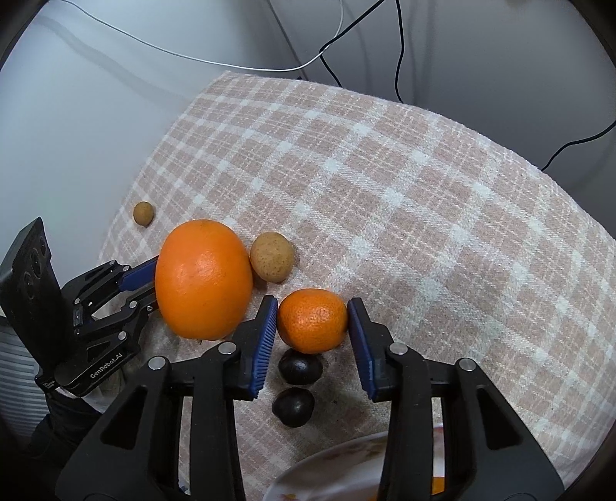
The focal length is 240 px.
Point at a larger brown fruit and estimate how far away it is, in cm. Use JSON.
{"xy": [271, 256], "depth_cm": 13.4}
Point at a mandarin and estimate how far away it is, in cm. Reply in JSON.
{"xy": [313, 321], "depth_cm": 10.9}
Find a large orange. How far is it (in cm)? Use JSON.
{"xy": [202, 277], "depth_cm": 11.4}
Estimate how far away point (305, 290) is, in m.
0.120
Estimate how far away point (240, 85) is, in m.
0.236
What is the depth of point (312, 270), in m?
0.147
